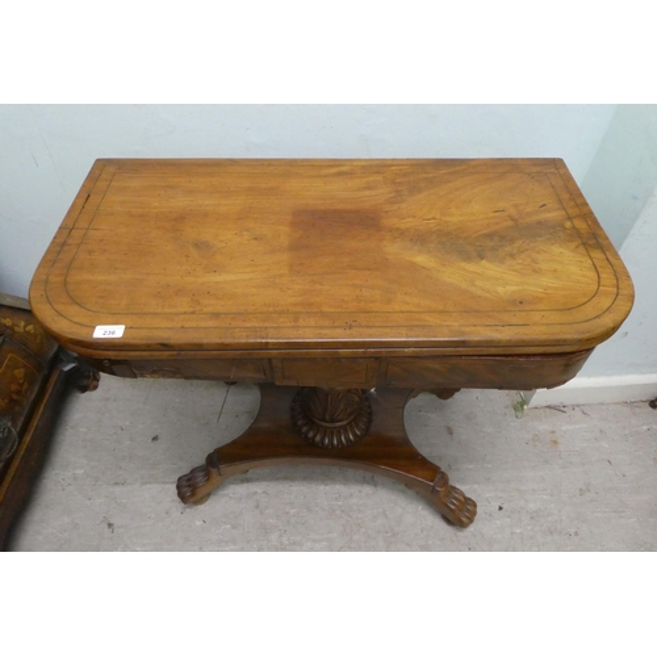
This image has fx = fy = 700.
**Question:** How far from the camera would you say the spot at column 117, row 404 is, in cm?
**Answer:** 157.4 centimetres

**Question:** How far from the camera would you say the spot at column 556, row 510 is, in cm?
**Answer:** 141.1 centimetres

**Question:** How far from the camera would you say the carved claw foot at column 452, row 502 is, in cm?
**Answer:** 135.8 centimetres

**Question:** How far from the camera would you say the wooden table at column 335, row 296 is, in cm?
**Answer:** 103.4 centimetres

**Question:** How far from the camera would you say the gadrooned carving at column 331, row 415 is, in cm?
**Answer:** 138.0 centimetres

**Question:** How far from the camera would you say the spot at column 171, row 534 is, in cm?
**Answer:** 138.3 centimetres

